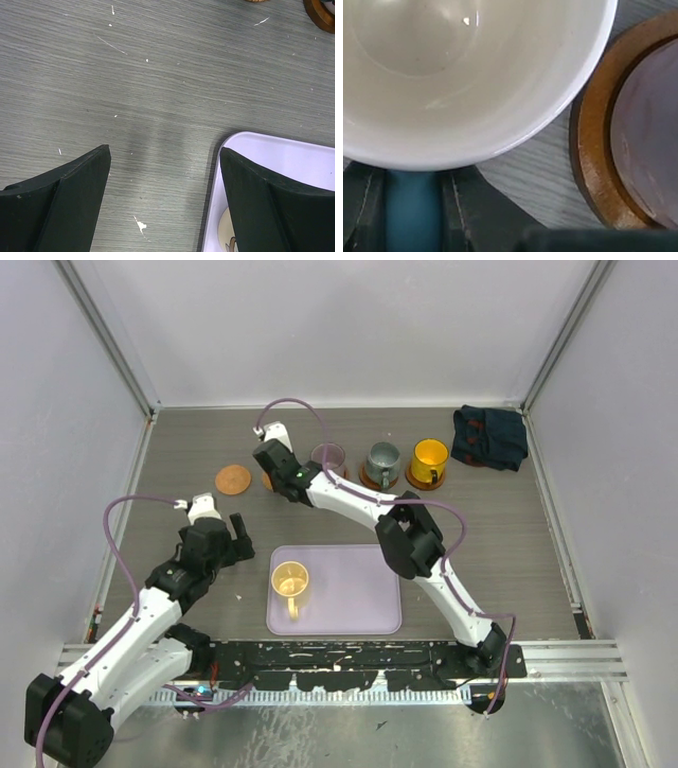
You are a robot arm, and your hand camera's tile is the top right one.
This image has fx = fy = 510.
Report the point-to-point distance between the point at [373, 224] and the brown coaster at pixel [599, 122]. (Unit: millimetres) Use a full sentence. The segment joining the point at [373, 224] and the brown coaster at pixel [599, 122] has a length of 148 millimeters.
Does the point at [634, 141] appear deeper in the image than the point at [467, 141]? yes
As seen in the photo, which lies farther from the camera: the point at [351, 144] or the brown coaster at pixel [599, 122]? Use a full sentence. Checking the point at [351, 144] against the brown coaster at pixel [599, 122], the farther from the camera turns out to be the brown coaster at pixel [599, 122].
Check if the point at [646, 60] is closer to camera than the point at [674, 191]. no
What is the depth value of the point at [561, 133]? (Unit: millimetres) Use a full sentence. The distance between the lens and the point at [561, 133] is 229 millimeters.
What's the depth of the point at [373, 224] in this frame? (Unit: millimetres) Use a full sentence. In this image, the depth of the point at [373, 224] is roughly 87 millimeters.
